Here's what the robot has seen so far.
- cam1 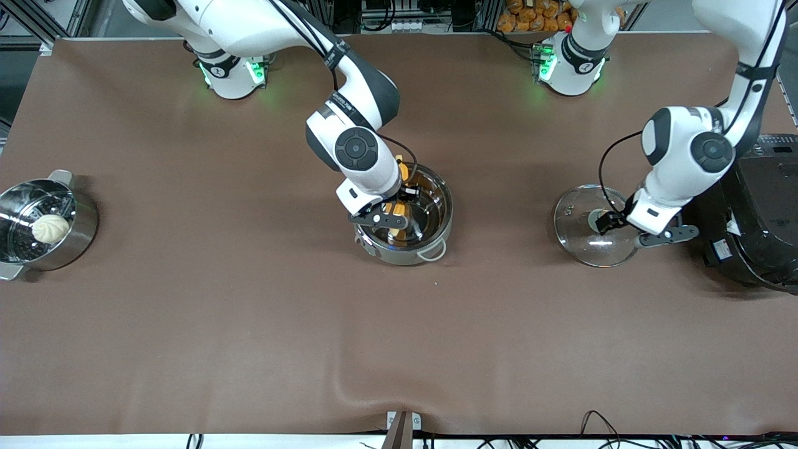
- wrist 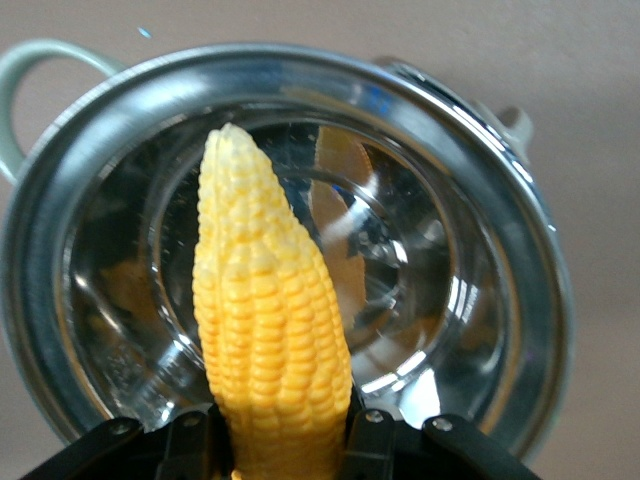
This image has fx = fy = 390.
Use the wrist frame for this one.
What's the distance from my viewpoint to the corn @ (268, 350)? 10.5cm, roughly.
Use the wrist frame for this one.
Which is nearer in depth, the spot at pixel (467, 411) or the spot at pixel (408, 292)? It looks like the spot at pixel (467, 411) is nearer.
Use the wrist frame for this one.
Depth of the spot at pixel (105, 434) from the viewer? I'd estimate 10.0cm.
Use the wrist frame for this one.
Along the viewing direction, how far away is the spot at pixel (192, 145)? It's about 16.8cm away.
